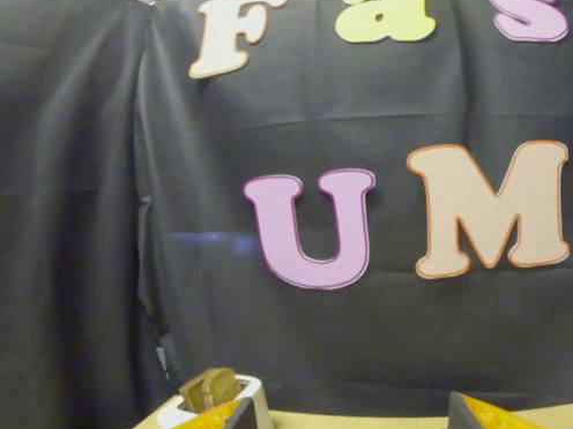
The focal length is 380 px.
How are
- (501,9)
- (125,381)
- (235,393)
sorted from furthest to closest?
(125,381) > (501,9) > (235,393)

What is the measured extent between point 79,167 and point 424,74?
82.4 centimetres

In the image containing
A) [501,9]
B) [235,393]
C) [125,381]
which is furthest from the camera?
[125,381]

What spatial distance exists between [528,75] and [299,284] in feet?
2.454

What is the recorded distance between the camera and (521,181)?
26.04 inches

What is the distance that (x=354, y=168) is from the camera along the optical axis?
781mm

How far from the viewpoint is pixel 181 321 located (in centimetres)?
92.3

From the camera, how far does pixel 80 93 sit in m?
0.812

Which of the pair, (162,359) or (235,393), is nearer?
(235,393)

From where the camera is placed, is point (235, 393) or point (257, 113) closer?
point (235, 393)

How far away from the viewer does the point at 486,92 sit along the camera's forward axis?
689 millimetres

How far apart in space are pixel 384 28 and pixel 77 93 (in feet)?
2.463

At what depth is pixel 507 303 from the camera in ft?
2.198

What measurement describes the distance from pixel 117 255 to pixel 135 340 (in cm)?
25.6

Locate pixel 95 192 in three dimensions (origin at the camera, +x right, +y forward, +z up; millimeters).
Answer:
(-479, 858, 76)

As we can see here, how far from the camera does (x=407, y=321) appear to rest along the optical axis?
0.746 m

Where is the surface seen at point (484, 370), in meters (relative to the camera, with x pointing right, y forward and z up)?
(0.426, 0.680, -0.393)

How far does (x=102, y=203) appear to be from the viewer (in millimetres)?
873

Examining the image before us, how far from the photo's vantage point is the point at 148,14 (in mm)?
955

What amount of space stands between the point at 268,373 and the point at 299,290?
26.8cm

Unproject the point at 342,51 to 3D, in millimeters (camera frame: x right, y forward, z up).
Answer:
(108, 790, 433)

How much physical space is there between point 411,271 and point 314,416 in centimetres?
41.1
